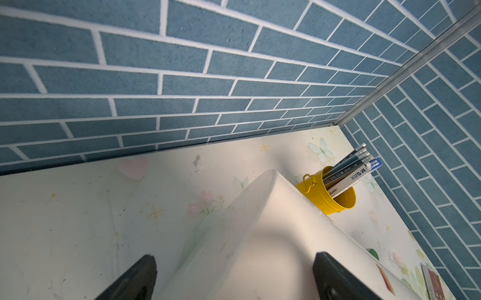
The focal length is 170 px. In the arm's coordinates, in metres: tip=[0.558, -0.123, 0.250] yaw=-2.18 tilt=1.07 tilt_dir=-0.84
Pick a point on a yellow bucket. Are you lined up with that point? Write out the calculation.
Yellow bucket: at (311, 186)
Going straight down, the gripper lands at: (235, 255)
Offset right in the image ≈ 0.250 m
Offset up in the image ≈ 0.144 m
Image right, in the arm's axes = (cos(yaw), sin(yaw)) = (cos(-2.18), sin(-2.18)) = (-0.572, -0.820)
Image up, in the arm's axes = (-sin(yaw), cos(yaw)) = (0.820, -0.572)
Move = offset right × image right + offset up × image up = 0.250 × (-0.572, -0.820) + 0.144 × (0.820, -0.572) = (-0.025, -0.287) m
New position = tip + move = (0.558, -0.123) + (-0.025, -0.287) = (0.533, -0.410) m
Length of the move = √((-0.025)² + (-0.287)²) = 0.288 m
Lined up (within 0.02 m)? 0.288 ≥ 0.02, so no
